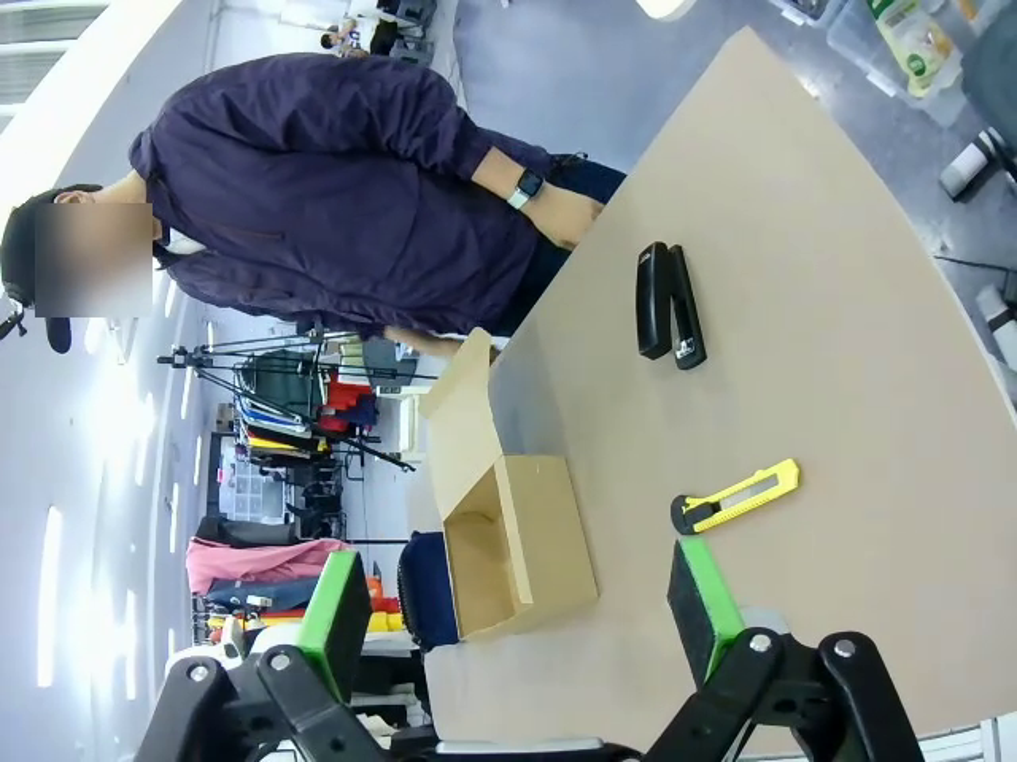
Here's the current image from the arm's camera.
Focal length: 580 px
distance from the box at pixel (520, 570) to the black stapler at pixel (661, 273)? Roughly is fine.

0.34 m

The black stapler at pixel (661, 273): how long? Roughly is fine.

0.10 m

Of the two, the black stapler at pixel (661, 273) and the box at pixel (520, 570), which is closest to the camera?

the black stapler

